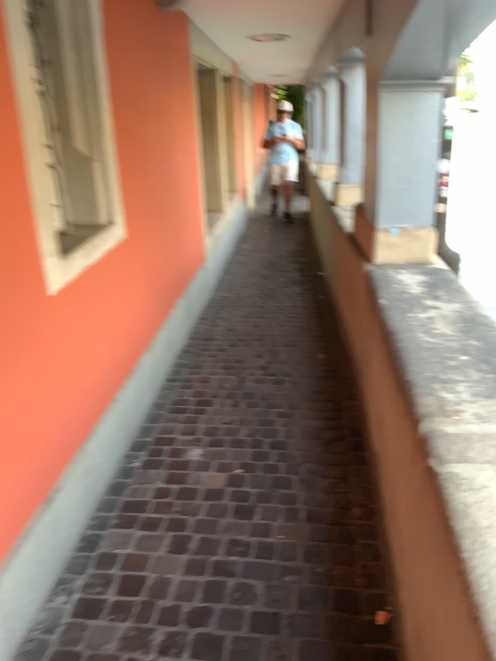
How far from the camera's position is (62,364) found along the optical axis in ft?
6.32

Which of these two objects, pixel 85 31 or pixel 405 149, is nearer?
pixel 85 31

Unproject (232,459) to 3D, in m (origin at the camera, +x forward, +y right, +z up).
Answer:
(2.44, -0.07, -0.58)

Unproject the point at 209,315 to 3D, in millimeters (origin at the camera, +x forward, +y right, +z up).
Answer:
(4215, -302, 103)

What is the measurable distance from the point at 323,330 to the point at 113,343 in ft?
5.89

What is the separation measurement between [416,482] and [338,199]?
3482mm

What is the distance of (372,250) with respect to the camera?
286cm

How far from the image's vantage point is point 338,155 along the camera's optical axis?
4602 mm

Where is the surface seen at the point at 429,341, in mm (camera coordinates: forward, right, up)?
(1911, 620, -42)

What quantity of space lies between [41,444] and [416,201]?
2092 mm

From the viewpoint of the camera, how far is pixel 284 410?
2.85 meters

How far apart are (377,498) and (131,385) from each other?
1.28 meters

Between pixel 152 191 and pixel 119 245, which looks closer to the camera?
pixel 119 245

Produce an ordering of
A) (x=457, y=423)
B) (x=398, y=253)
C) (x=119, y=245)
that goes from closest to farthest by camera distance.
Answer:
(x=457, y=423) → (x=119, y=245) → (x=398, y=253)

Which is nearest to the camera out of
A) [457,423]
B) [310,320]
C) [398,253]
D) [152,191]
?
[457,423]

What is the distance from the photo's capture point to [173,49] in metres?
3.57

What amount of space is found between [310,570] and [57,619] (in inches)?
31.7

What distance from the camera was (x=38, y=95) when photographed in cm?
215

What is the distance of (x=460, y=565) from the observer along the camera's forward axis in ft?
3.30

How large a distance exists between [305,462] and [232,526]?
50 cm

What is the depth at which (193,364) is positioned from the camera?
3404mm

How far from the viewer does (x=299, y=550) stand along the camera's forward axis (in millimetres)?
1919

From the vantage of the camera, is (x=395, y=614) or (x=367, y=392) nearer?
(x=395, y=614)
